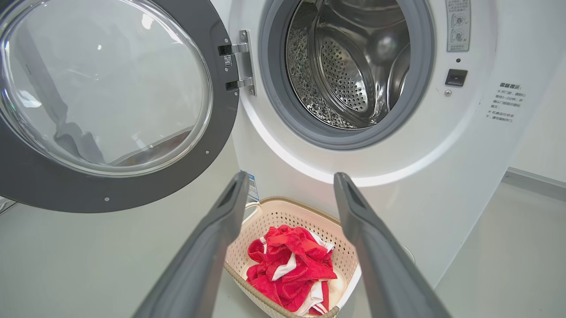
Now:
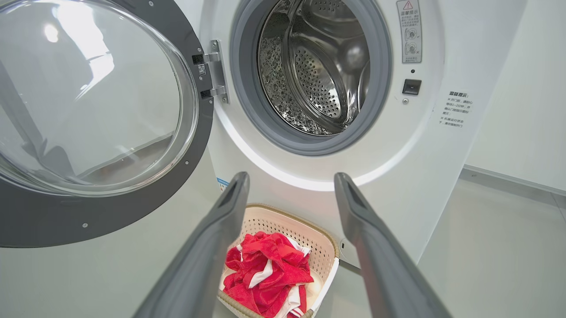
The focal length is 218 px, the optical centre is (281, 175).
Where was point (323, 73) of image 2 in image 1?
[350, 65]
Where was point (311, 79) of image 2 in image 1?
[337, 71]
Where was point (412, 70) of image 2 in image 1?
[457, 60]
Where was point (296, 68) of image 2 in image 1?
[321, 60]
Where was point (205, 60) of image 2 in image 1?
[233, 51]
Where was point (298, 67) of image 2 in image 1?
[324, 59]
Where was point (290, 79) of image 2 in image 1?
[315, 72]
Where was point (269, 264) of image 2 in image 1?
[292, 258]
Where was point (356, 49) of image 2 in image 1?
[387, 39]
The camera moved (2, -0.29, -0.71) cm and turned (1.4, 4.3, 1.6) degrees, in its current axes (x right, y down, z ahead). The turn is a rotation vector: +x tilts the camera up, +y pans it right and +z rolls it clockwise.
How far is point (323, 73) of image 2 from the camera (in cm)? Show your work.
Match in image 1: (350, 65)
Lens distortion: small
Corrected for the turn = (350, 65) rotated by (-1.4, -4.3, -1.6) degrees = (329, 72)
Shift in x = 329 - 323 = 6 px, too small to triangulate
Estimated depth ~ 73.7 cm
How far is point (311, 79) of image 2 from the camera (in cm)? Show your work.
Match in image 1: (337, 71)
Lens distortion: small
Corrected for the turn = (337, 71) rotated by (-1.4, -4.3, -1.6) degrees = (317, 78)
Shift in x = 317 - 311 = 6 px, too small to triangulate
Estimated depth ~ 77.5 cm
